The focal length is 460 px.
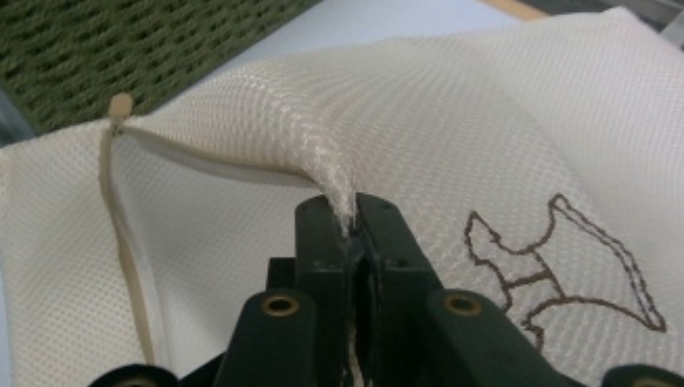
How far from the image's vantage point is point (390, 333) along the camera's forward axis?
0.08m

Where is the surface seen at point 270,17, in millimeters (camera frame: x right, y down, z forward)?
(-58, -141, 365)

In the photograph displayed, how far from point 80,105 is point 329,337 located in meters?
0.28

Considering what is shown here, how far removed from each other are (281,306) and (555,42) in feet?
1.13

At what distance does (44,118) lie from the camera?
273 millimetres

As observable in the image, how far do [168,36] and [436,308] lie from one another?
0.975 ft

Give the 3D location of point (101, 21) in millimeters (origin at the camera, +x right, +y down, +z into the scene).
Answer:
(-146, -104, 267)

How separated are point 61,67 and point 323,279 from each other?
266mm

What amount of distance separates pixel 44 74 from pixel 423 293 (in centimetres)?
27.8

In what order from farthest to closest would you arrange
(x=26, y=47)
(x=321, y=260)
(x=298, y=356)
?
(x=26, y=47), (x=321, y=260), (x=298, y=356)

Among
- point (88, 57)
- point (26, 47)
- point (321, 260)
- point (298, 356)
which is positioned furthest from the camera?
point (88, 57)

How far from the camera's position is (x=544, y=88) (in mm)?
325

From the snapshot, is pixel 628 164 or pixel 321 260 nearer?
pixel 321 260

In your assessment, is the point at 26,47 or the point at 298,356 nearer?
the point at 298,356

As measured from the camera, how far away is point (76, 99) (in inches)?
11.09

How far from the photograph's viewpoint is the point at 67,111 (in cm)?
28.3

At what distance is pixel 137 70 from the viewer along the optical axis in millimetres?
302

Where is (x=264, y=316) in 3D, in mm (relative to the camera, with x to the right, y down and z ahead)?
(-12, 19, 69)

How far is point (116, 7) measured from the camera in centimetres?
26.8

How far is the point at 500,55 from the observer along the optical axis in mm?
336

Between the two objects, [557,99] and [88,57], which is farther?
[557,99]

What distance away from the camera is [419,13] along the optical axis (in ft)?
1.28

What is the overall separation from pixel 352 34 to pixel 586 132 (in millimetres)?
188
